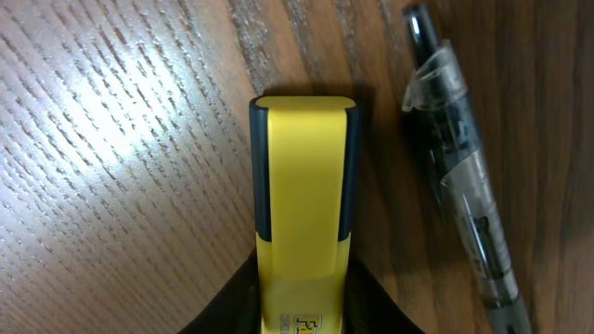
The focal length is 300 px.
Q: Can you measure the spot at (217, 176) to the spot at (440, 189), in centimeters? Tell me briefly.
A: The estimated distance from the spot at (440, 189) to the spot at (217, 176) is 5.9 cm.
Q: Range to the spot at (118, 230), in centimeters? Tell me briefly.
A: The depth of the spot at (118, 230) is 8.8 cm.
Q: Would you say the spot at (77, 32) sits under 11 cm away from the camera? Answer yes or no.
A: Yes.
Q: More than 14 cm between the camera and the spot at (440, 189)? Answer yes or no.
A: No.
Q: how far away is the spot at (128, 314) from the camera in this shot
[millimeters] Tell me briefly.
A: The distance from the camera to the spot at (128, 314) is 104 mm.
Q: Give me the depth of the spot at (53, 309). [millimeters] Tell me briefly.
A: In this image, the depth of the spot at (53, 309) is roughly 102 mm.
